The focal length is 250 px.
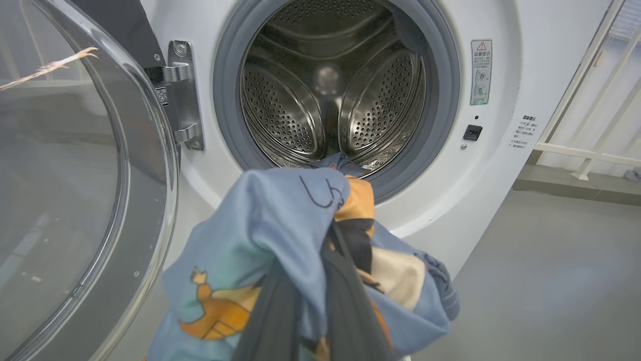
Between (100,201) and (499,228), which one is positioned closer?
(100,201)

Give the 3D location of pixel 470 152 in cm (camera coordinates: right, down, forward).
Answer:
(22.2, -3.4, 34.9)

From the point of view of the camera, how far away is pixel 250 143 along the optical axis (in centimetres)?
35.3

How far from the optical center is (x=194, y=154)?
1.124ft

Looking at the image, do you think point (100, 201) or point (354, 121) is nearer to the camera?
point (100, 201)

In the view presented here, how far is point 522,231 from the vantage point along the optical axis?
2.945ft

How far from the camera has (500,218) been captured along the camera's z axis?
947 millimetres

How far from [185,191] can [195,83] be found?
15.5cm

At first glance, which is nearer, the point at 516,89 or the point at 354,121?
the point at 516,89

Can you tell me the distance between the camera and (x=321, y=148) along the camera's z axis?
2.083ft

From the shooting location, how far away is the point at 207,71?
0.291 metres

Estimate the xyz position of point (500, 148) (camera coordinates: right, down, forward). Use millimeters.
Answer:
(250, -38, 329)

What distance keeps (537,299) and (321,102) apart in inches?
31.08

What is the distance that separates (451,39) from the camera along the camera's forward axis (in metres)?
0.274

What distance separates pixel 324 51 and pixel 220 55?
361mm

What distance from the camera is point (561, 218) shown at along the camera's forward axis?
3.313 ft

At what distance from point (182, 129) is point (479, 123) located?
0.390 metres

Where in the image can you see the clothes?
(260,226)
